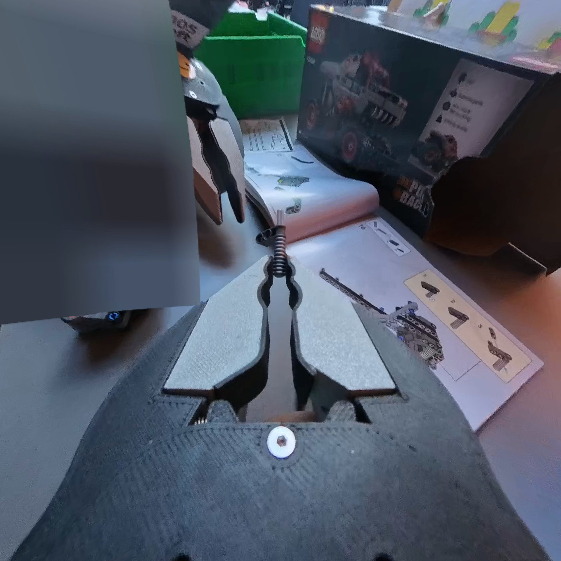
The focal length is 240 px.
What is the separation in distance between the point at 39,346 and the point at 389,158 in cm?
35.4

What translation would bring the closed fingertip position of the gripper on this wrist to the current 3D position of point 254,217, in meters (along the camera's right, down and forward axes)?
(-0.028, -0.057, 0.112)

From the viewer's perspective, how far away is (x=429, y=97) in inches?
8.02

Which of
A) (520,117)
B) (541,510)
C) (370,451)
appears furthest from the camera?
(520,117)

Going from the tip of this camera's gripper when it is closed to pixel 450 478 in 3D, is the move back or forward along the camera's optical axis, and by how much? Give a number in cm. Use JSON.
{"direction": "back", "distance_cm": 10.8}

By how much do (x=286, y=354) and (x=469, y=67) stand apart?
254mm

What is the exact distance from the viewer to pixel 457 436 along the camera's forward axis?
0.055 metres

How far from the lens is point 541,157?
17.7 centimetres

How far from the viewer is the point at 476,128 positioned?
18.5 centimetres

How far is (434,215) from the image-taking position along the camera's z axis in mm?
237

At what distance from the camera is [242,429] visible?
0.052 m

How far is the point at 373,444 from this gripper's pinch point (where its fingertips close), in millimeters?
116

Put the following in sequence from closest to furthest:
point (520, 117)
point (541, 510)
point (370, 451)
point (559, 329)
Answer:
point (370, 451) → point (541, 510) → point (520, 117) → point (559, 329)

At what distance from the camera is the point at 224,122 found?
0.229 m

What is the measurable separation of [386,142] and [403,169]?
0.115 ft

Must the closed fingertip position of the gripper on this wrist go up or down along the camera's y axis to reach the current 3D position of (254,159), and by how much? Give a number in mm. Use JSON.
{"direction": "up", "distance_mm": 160}

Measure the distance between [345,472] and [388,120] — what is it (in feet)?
0.978

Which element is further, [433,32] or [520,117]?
[433,32]

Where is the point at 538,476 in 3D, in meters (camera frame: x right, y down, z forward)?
(0.154, 0.118, 0.141)

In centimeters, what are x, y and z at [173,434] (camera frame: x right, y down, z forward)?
(-2.3, 3.3, 5.1)

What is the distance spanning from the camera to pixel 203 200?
198 millimetres

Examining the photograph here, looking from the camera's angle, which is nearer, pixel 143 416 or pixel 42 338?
pixel 143 416

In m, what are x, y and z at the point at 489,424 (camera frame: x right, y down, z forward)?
(0.138, 0.095, 0.155)

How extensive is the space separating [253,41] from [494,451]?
1.672 ft

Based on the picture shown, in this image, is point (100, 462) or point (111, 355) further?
point (111, 355)

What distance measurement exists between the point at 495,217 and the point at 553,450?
0.624 feet

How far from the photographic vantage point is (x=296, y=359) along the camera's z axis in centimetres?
7.6
